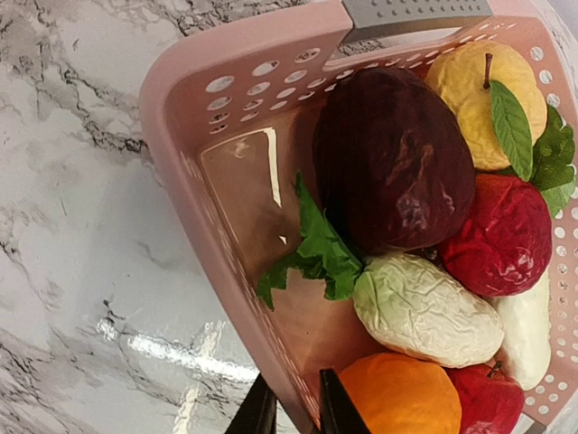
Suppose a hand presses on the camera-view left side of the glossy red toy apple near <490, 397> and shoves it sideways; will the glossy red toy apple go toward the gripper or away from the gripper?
Away from the gripper.

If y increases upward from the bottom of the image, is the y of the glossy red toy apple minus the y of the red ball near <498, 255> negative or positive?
Negative.

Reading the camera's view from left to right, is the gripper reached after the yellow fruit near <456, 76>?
No.

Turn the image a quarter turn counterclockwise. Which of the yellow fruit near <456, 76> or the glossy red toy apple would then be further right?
The glossy red toy apple.

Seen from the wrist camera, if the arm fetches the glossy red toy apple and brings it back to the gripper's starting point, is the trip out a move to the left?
No.

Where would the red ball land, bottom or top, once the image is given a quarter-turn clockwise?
Bottom.

